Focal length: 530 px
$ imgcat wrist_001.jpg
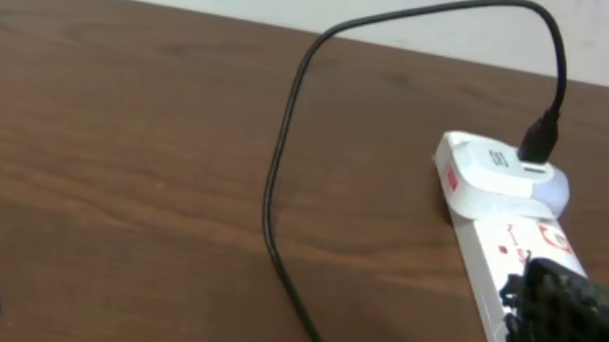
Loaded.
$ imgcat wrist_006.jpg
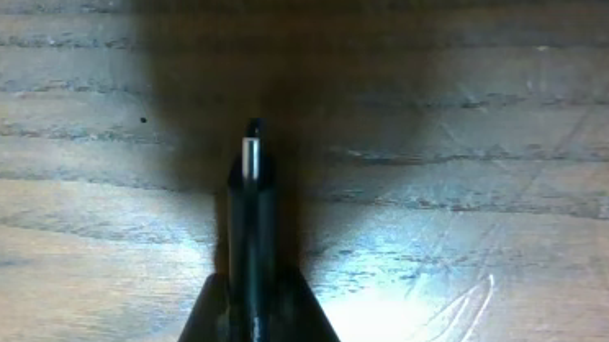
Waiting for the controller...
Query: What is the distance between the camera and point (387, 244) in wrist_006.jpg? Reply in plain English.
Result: The distance from the camera to point (387, 244) in wrist_006.jpg is 9.0 cm.
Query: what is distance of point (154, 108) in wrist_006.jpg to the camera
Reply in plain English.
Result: Looking through the camera, point (154, 108) in wrist_006.jpg is about 7.6 cm away.
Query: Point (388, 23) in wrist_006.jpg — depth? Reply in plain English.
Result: The camera sees point (388, 23) in wrist_006.jpg at a depth of 6.7 cm.
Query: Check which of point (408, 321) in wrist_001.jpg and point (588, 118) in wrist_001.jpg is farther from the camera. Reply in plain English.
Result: Of point (408, 321) in wrist_001.jpg and point (588, 118) in wrist_001.jpg, the one farther from the camera is point (588, 118) in wrist_001.jpg.
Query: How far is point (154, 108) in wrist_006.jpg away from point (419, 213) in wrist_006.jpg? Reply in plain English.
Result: The segment joining point (154, 108) in wrist_006.jpg and point (419, 213) in wrist_006.jpg has a length of 4.3 cm.
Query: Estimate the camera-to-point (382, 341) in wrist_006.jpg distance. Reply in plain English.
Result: Measured from the camera, point (382, 341) in wrist_006.jpg is 10.5 cm away.
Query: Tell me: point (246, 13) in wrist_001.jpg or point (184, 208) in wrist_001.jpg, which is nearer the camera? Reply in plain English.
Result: Between point (246, 13) in wrist_001.jpg and point (184, 208) in wrist_001.jpg, the one that comes first in depth is point (184, 208) in wrist_001.jpg.
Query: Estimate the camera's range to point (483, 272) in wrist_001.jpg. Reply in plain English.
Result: Along the camera's viewing axis, point (483, 272) in wrist_001.jpg is 32.4 cm out.
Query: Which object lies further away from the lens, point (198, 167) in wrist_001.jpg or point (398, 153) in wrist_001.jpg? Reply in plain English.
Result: Of point (198, 167) in wrist_001.jpg and point (398, 153) in wrist_001.jpg, the one sitting further away is point (398, 153) in wrist_001.jpg.
